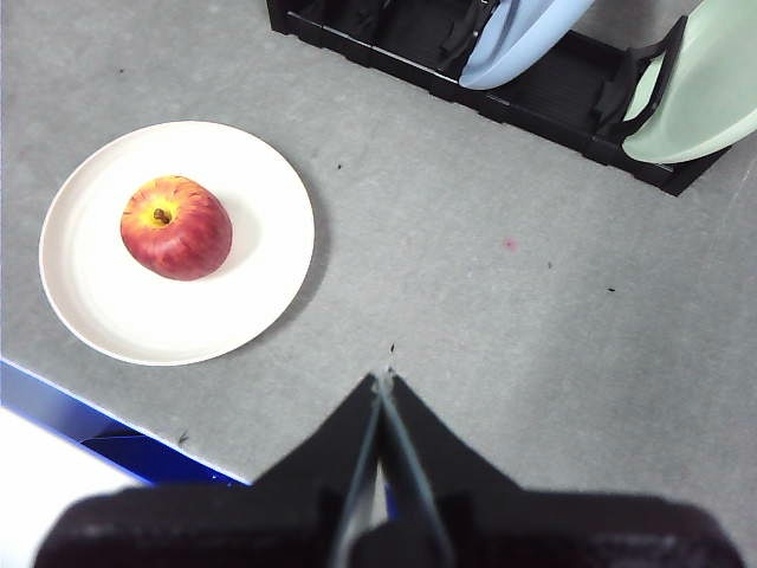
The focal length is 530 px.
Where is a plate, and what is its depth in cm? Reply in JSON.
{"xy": [137, 316], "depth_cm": 39.3}
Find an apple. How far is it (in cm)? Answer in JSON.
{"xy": [174, 221], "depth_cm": 35.9}
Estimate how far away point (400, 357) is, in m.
0.41
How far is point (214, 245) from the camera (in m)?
0.37
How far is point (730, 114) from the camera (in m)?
0.36
